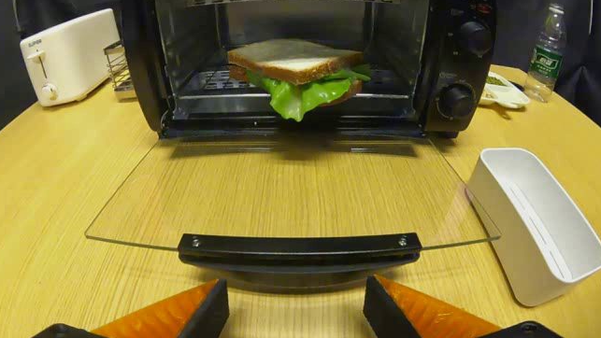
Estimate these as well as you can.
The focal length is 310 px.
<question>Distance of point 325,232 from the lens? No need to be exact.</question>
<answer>From the lens, point 325,232 is about 20 cm away.</answer>
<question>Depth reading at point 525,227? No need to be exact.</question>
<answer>The range from the camera to point 525,227 is 14 cm.</answer>
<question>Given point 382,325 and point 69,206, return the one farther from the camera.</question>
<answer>In this photo, of point 382,325 and point 69,206, the more distant one is point 69,206.</answer>
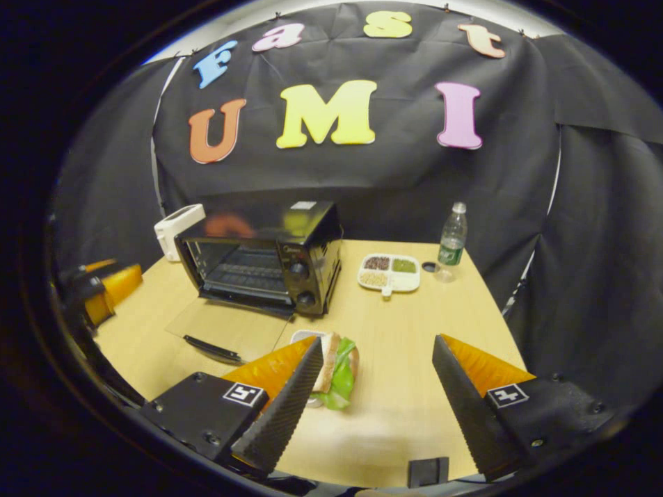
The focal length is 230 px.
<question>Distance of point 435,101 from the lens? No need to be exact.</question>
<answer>From the lens, point 435,101 is about 50 cm away.</answer>
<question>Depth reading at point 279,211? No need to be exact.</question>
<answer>The range from the camera to point 279,211 is 49 cm.</answer>
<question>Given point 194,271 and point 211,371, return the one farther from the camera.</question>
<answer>In this photo, of point 194,271 and point 211,371, the more distant one is point 194,271.</answer>
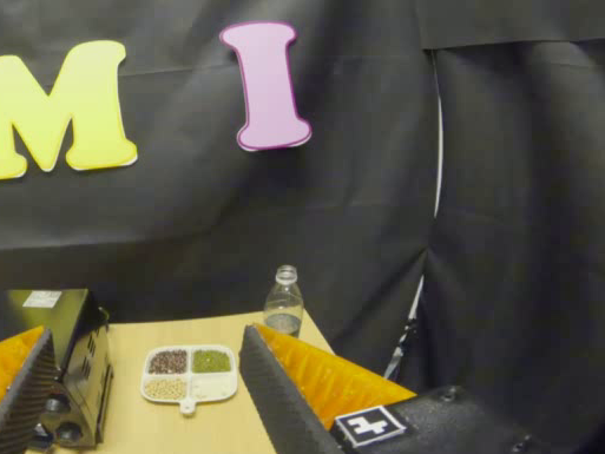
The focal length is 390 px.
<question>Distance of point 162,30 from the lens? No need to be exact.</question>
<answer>From the lens, point 162,30 is about 60 cm away.</answer>
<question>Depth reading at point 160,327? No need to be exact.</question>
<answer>The range from the camera to point 160,327 is 66 cm.</answer>
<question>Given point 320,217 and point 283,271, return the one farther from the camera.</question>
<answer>In this photo, of point 320,217 and point 283,271, the more distant one is point 320,217.</answer>
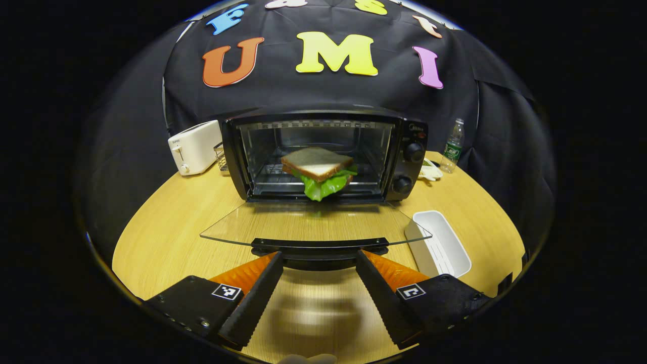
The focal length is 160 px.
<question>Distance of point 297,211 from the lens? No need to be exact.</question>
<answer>From the lens, point 297,211 is about 29 cm away.</answer>
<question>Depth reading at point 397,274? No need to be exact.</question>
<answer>The range from the camera to point 397,274 is 9 cm.</answer>
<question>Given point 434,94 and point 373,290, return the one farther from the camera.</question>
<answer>In this photo, of point 434,94 and point 373,290, the more distant one is point 434,94.</answer>
